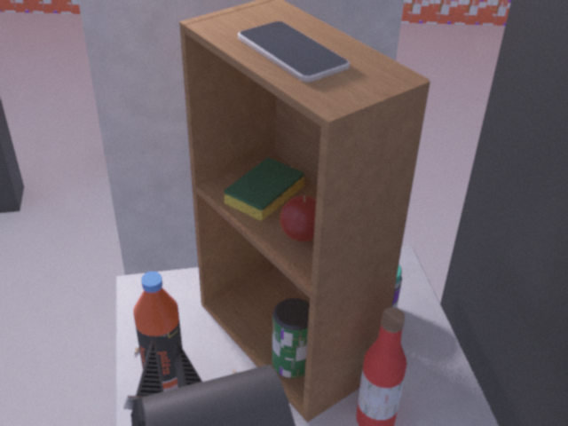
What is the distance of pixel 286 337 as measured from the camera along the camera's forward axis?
1053 mm

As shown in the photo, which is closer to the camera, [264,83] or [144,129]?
[264,83]

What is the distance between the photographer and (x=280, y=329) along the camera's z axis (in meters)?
1.05

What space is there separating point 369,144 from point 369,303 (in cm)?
28.5

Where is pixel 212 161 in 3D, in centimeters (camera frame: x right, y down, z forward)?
(-10.9, -7.8, 106.6)

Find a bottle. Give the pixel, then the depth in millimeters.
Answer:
(158, 325), 1016 millimeters

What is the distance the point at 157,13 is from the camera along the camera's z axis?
125.7 centimetres

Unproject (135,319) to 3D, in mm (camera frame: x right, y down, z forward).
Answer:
(-218, 156, 1026)

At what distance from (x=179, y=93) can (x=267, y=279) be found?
40.2cm

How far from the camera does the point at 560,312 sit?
1049 mm

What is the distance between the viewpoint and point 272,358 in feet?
3.67

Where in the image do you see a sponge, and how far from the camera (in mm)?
[264, 188], 1028 mm

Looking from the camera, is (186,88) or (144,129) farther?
(144,129)

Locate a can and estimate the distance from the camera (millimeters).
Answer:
(290, 337), 1050 millimeters

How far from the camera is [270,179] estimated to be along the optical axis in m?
1.04

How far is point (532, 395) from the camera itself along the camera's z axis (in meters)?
1.16

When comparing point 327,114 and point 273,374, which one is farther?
point 327,114

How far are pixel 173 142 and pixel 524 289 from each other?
0.73 meters

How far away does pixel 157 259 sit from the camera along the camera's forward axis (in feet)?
5.33

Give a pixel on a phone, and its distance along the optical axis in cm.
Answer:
(294, 51), 83.5 cm

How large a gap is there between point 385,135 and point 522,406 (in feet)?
2.13
